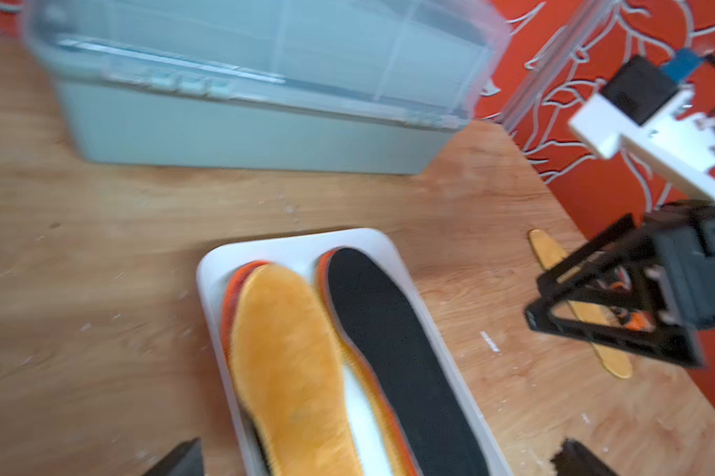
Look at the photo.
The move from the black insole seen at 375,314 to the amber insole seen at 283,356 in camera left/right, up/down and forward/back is 6.6 centimetres to the left, 1.9 centimetres down and 6.3 centimetres back.
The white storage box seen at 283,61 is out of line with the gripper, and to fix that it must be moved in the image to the right.
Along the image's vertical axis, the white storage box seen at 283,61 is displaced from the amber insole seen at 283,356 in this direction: up.
